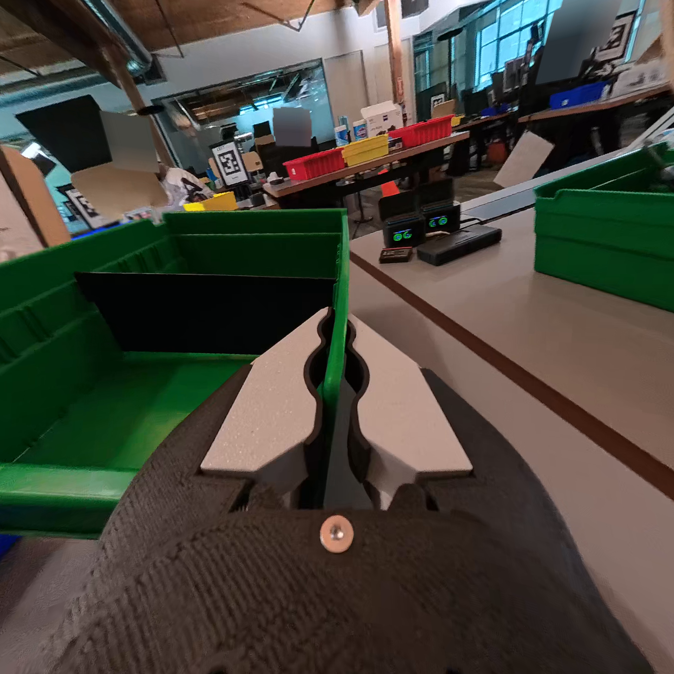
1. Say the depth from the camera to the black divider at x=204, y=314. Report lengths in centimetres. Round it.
23
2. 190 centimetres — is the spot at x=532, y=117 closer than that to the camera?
Nope.
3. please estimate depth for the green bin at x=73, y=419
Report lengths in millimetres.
200
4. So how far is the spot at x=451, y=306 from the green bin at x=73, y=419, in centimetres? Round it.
37
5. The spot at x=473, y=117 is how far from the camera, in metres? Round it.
4.36
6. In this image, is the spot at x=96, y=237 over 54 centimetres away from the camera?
Nope.
